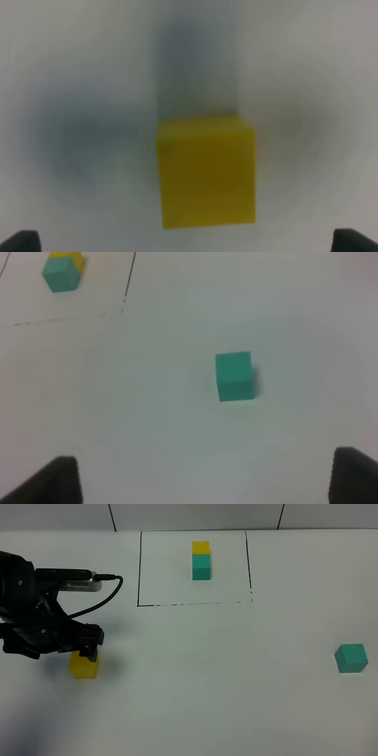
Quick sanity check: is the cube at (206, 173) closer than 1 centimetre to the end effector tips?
No.
